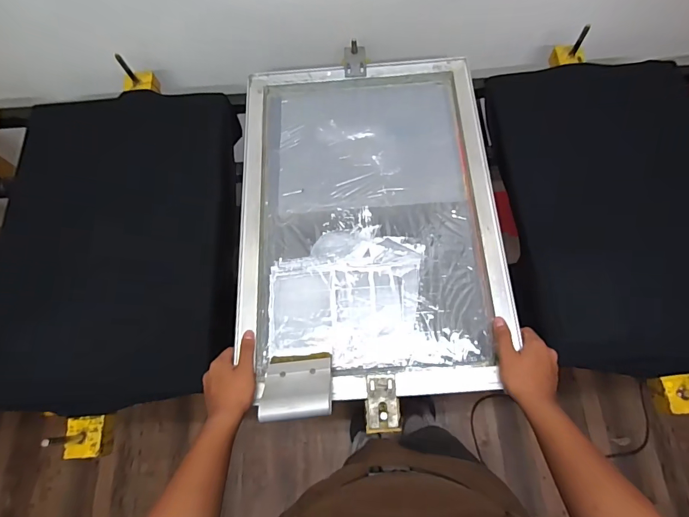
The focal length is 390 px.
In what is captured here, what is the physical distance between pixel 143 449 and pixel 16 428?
1.491ft

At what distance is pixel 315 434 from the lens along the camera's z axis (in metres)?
1.398

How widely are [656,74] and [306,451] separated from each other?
1.467 metres

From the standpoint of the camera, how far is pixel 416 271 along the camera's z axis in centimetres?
69.1

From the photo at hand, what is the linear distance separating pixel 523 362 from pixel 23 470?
1.709m

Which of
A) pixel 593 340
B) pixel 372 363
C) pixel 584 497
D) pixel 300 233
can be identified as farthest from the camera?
pixel 593 340

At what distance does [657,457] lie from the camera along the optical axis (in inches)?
50.76

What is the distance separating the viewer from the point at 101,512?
137.5cm

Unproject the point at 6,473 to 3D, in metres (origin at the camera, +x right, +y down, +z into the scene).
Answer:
(-1.150, 0.734, 1.415)

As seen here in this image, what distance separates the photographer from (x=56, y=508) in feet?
4.445

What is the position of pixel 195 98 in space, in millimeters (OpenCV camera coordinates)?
(-361, -388, 984)

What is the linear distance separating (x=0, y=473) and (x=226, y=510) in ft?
2.569

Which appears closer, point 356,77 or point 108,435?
point 108,435

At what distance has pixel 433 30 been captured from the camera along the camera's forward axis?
1108 mm

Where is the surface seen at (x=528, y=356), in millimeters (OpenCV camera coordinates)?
(280, 149, 584)

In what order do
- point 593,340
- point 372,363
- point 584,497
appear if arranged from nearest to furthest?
point 584,497 < point 372,363 < point 593,340

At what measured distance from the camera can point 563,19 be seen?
1080mm

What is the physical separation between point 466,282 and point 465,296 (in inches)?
0.97

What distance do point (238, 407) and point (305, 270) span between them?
0.248m

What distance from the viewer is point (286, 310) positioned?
695mm

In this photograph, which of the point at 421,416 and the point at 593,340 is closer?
the point at 593,340

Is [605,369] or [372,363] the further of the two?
[605,369]

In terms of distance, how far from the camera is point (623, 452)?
1.323m
